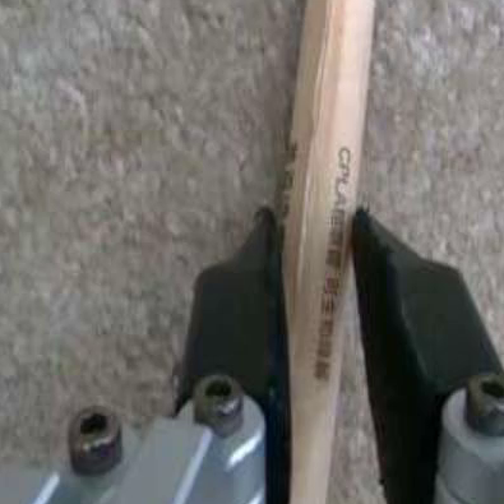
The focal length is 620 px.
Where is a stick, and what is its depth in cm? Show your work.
Pixel: (336, 58)
Edges: (283, 229), (349, 235)
Span in the image = √((349 − 283)² + (235 − 229)²) = 66 px
Physical span ≈ 1.3 cm
Distance from the camera = focal length × physical span ÷ span in the image = 620 × 1.3 ÷ 66 = 12.2 cm
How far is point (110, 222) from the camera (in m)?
0.123
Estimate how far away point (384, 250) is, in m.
0.108
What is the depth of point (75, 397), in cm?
11.9
